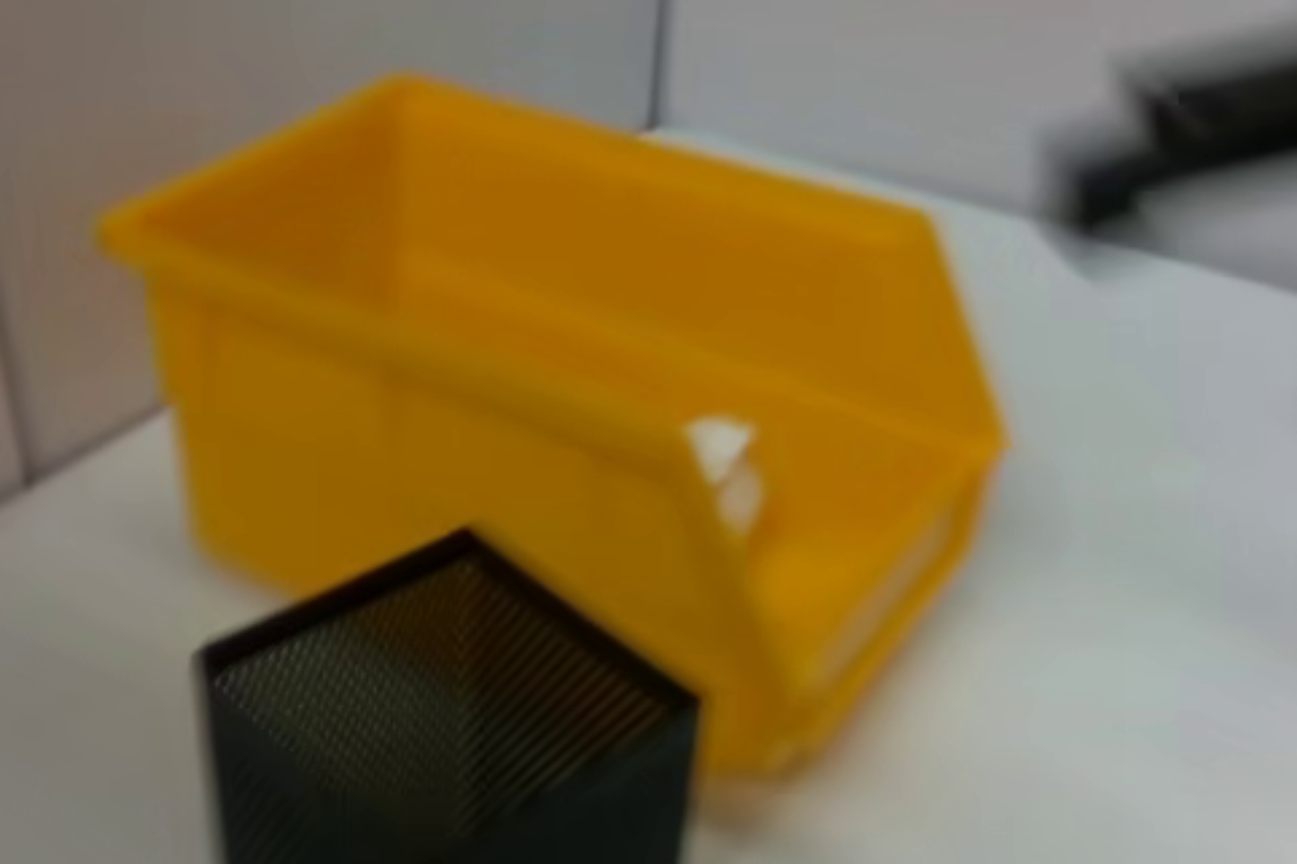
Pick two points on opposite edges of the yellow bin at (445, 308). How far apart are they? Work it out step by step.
Actual span ≈ 25.6 cm
Opposite edges: (132, 202), (962, 553)
Apparent span = √((962 − 132)² + (553 − 202)²) = 901 px
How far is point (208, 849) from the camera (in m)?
0.43
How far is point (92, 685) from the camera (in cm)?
47.6
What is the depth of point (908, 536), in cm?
43.7
